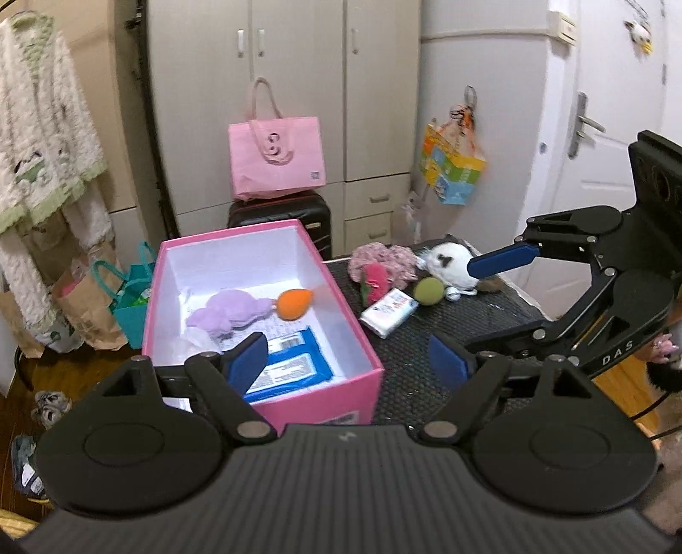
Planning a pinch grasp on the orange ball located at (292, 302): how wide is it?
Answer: 5 centimeters
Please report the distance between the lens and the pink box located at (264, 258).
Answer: 47 centimeters
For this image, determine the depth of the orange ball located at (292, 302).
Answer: 43 centimeters
